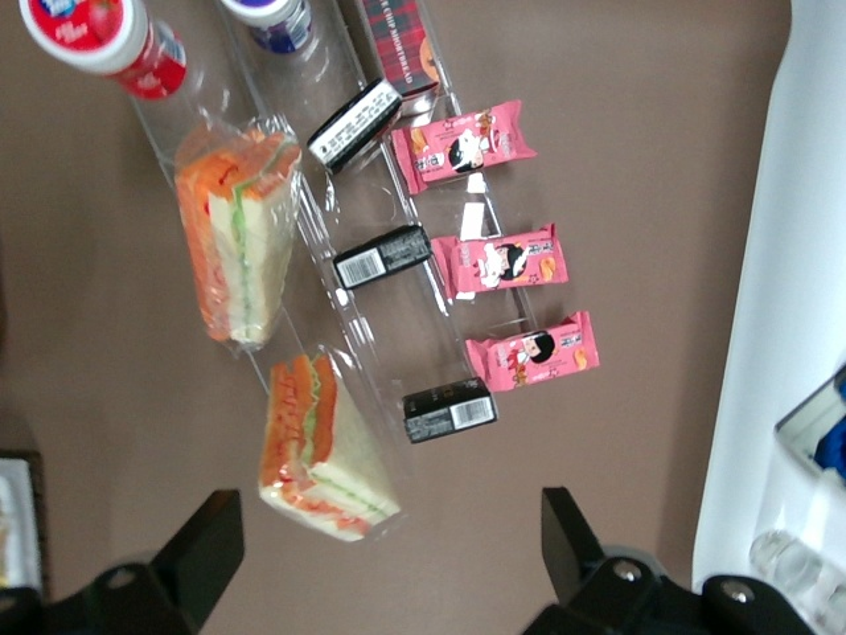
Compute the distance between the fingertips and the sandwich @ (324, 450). 14.8 cm
